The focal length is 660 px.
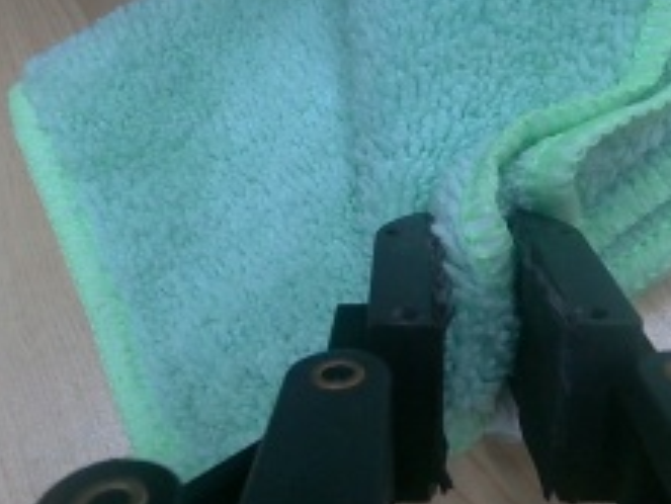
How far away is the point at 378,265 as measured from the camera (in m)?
0.09

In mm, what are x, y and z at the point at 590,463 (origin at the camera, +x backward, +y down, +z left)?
(-73, 24, -29)

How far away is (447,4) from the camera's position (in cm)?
10.5

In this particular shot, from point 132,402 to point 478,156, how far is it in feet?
0.23

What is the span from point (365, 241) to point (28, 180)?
0.324 feet

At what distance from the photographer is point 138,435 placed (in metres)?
0.11

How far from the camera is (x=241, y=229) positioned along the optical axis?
5.08 inches

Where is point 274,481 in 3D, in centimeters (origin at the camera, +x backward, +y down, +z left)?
(-5.8, 2.0, 0.5)

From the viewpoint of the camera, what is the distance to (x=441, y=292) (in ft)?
0.28

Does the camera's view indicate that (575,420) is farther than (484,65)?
No

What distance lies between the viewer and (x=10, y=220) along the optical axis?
16.7 cm

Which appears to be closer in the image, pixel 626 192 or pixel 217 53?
pixel 626 192

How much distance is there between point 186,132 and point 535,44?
0.256 feet

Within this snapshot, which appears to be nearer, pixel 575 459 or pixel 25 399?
pixel 575 459

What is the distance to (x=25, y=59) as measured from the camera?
19.0 centimetres

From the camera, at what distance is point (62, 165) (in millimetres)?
149

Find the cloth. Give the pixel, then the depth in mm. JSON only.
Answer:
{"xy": [274, 171], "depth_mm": 134}
